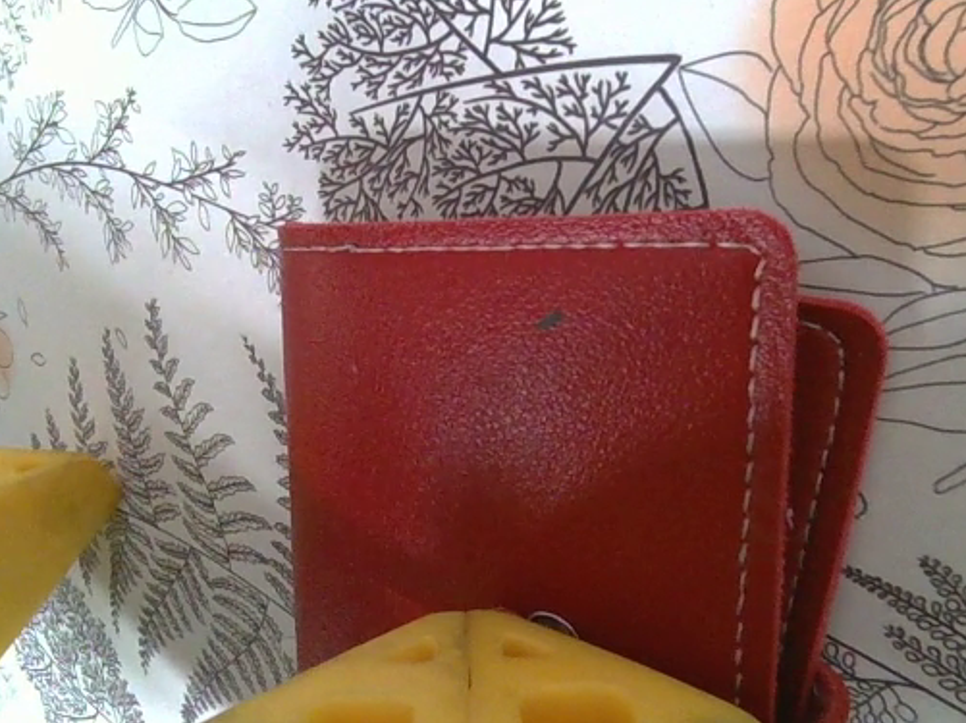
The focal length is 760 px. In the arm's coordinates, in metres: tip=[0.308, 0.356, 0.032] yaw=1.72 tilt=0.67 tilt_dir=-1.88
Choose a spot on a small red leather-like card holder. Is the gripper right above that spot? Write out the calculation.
Small red leather-like card holder: at (540, 407)
Going straight down, the gripper lands at: (544, 587)
Gap right in the image ≈ 0.009 m
Gap up in the image ≈ 0.031 m
Image right, in the arm's axes = (cos(yaw), sin(yaw)) = (cos(1.72), sin(1.72)) = (-0.149, 0.989)
Image up, in the arm's axes = (-sin(yaw), cos(yaw)) = (-0.989, -0.149)
Move = gap right × image right + gap up × image up = 0.009 × (-0.149, 0.989) + 0.031 × (-0.989, -0.149) = (-0.032, 0.004) m
Target = tip + move = (0.308, 0.356) + (-0.032, 0.004) = (0.276, 0.360) m
Distance to move = √((-0.032)² + 0.004²) = 0.032 m
Lined up (within 0.02 m)? 0.032 ≥ 0.02, so no
